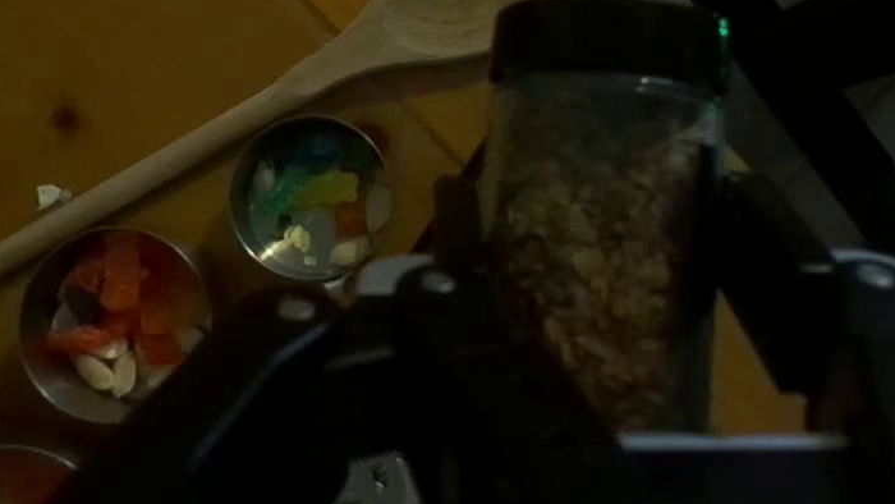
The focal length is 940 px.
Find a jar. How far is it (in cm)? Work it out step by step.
Pixel: (606, 62)
Edges: (479, 204), (703, 218)
Apparent size = √((703 - 479)² + (218 - 204)²) = 224 px
True size ≈ 3.7 cm
Depth = focal length × true size / apparent size = 940 × 3.7 / 224 = 15.5 cm
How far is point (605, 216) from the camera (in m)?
0.15
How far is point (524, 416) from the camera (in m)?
0.09
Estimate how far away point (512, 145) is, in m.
0.16
